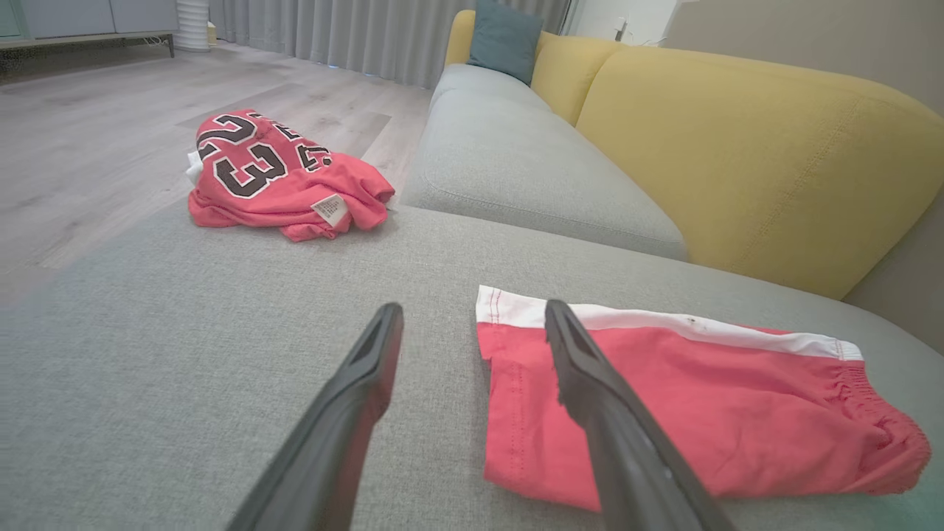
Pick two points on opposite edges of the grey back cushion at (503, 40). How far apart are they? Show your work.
Real span ≈ 43.7 cm
Edge pixels: (473, 35), (535, 47)
Span in pixels = √((535 - 473)² + (47 - 35)²) = 63 px
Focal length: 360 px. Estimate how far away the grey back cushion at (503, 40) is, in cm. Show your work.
Depth = focal length × real span / span in pixels = 360 × 43.7 / 63 = 249.7 cm
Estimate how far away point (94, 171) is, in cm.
101.0
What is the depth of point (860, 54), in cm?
75.7
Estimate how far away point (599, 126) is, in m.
1.302
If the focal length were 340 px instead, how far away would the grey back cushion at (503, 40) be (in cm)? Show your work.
Depth = focal length × real span / span in pixels = 340 × 43.7 / 63 = 235.8 cm
